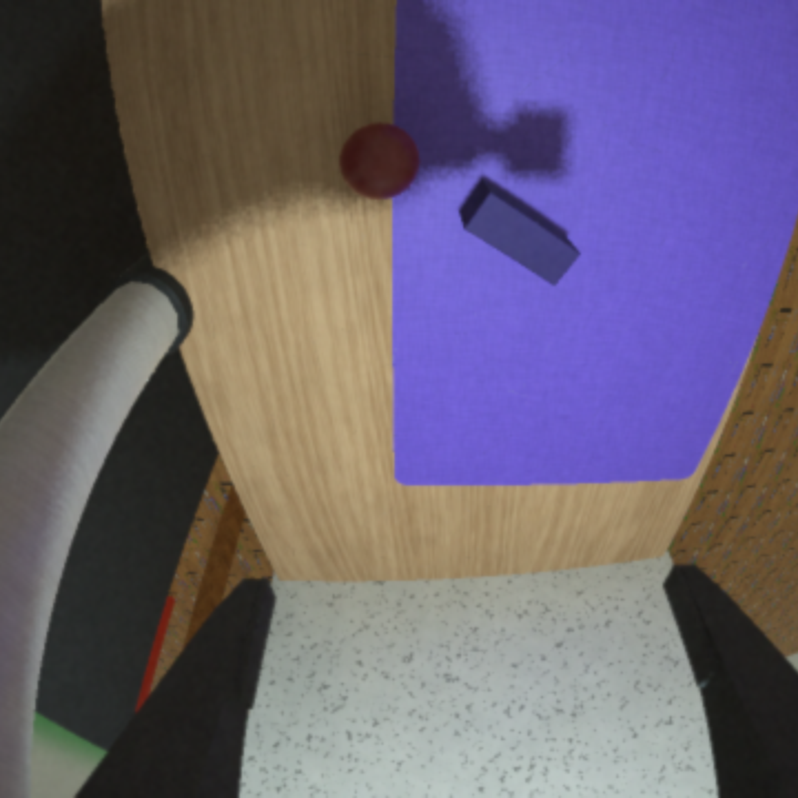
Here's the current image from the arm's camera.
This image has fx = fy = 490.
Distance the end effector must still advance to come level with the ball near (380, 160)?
26.6 centimetres.
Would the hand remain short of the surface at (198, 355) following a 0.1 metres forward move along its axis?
yes
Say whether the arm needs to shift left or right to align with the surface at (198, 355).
Left!
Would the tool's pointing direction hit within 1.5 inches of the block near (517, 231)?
no
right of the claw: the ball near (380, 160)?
no
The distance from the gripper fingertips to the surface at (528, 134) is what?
33.9 centimetres.
